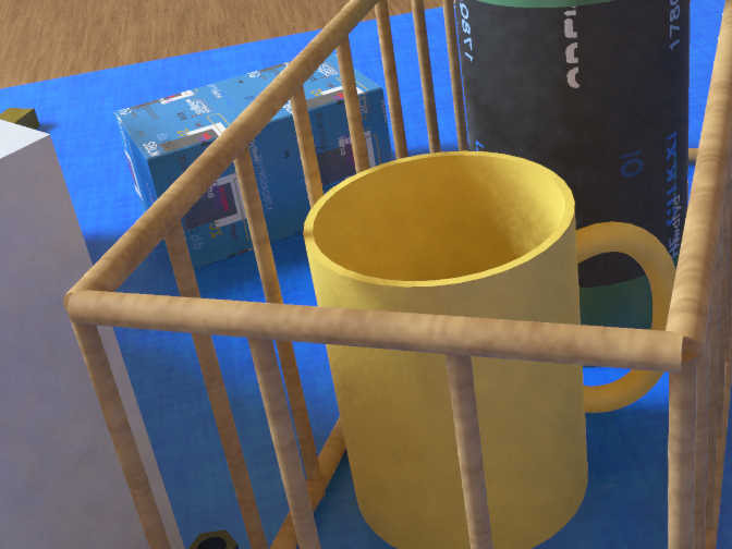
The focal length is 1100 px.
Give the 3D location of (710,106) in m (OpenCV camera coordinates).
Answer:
(0.095, -0.046, 0.300)

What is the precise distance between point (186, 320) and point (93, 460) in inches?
4.42

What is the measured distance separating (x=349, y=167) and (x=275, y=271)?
8.95 inches

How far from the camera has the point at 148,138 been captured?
55.1 centimetres

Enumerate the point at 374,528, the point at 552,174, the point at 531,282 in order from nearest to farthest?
the point at 531,282 → the point at 552,174 → the point at 374,528

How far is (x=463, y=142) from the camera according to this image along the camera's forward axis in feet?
1.874

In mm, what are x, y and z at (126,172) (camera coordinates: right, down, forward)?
(-148, -63, 683)

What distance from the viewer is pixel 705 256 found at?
0.776ft

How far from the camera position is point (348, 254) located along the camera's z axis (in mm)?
385

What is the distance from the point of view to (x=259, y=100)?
0.347m

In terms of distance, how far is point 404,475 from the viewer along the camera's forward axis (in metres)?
0.359

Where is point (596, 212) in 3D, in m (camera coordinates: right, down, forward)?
(0.087, -0.023, 0.414)

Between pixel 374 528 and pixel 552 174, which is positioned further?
pixel 374 528

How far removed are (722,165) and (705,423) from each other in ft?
0.216

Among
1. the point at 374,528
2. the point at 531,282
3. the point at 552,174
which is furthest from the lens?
the point at 374,528

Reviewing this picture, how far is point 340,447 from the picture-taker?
1.386ft

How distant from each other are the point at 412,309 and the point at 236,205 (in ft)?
0.850

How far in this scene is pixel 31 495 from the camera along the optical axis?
1.072 ft

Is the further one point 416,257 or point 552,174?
point 416,257

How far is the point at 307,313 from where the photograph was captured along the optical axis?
0.240 metres

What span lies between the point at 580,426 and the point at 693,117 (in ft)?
1.059

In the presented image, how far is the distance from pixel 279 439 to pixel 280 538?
0.132m

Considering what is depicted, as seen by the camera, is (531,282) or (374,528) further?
(374,528)
